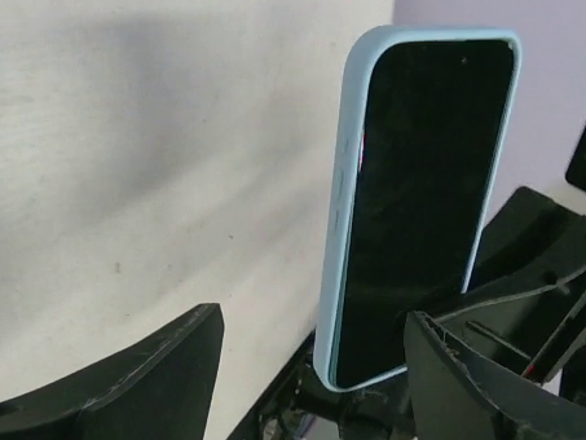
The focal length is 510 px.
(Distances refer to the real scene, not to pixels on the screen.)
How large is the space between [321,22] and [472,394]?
0.426 meters

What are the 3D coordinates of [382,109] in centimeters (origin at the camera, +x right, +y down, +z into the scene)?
(2.8, -3.4, 16.0)

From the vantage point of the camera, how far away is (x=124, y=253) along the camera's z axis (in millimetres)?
288

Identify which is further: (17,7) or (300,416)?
(300,416)

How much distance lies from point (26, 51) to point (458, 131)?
17.2 centimetres

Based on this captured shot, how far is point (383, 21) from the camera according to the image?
1.978 ft

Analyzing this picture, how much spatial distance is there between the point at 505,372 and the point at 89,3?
9.07 inches

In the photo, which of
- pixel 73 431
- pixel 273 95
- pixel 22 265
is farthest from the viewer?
pixel 273 95

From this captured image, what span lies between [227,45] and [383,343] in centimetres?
22.0

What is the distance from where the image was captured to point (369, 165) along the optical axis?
169 mm

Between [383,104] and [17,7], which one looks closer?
[383,104]

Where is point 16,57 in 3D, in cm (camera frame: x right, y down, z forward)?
(-10.8, -6.3, 21.1)

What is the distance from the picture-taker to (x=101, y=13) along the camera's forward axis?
244 millimetres

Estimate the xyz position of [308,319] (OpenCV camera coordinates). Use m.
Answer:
(0.019, 0.116, 0.588)

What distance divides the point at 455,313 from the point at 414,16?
0.555 m

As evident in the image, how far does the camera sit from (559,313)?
23.5 cm

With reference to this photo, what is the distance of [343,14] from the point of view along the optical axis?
498mm

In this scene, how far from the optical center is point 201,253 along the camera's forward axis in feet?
1.173

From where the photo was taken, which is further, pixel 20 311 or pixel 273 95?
pixel 273 95

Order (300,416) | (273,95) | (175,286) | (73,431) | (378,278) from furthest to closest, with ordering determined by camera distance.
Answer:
(300,416) > (273,95) > (175,286) > (378,278) > (73,431)

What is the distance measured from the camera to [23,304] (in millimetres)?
234

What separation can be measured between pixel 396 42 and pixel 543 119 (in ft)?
1.903

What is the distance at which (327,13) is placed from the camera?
46.4cm
